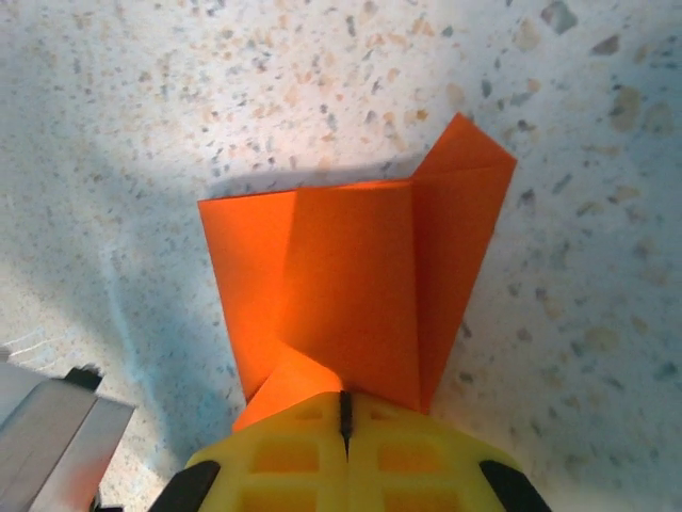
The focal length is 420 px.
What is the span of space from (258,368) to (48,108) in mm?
142

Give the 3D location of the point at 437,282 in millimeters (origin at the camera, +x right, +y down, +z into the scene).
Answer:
(17, 4, 77)

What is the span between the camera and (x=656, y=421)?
63 mm

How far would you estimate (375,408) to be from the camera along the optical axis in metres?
0.081

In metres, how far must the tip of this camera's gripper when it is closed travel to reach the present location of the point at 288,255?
0.038

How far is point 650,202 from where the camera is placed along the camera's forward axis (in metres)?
0.056

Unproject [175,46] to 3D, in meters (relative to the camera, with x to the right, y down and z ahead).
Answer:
(-0.044, -0.056, 0.109)

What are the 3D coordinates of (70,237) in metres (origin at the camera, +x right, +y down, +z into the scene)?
(-0.125, -0.011, 0.191)

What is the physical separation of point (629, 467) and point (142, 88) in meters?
0.147

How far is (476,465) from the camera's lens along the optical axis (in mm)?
61

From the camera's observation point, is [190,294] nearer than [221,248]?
No

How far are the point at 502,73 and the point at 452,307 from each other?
0.040 m

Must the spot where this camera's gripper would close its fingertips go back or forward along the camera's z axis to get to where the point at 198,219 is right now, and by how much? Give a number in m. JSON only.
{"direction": "forward", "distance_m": 0.030}

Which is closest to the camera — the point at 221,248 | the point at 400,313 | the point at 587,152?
the point at 587,152

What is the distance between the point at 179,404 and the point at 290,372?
0.085m

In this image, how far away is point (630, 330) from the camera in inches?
2.45

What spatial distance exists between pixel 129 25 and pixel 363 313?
108mm

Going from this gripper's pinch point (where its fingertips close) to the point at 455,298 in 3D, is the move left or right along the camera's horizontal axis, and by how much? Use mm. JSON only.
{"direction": "right", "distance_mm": 19}

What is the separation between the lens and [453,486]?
57mm

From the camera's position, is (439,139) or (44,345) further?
(44,345)

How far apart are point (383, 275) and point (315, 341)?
2.6cm

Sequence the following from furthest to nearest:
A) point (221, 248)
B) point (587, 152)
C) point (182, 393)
point (182, 393)
point (221, 248)
point (587, 152)

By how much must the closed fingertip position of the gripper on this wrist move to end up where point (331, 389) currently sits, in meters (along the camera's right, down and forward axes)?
(-0.004, -0.004, 0.005)

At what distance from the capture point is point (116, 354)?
0.196m

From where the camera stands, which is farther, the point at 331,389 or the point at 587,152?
the point at 331,389

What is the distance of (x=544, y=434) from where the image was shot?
0.247 feet

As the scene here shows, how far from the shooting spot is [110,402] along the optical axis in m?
0.106
